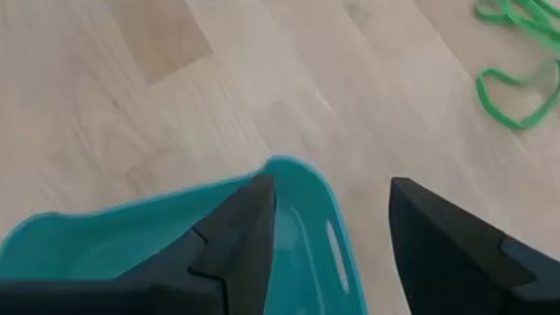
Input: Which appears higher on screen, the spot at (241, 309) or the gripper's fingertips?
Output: the gripper's fingertips
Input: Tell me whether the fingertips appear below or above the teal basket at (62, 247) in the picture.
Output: above
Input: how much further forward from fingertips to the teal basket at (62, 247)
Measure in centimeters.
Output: 8.0 centimeters
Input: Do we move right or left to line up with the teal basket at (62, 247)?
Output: left
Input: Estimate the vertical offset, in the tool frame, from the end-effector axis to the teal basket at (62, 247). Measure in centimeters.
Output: down by 8.0 centimeters
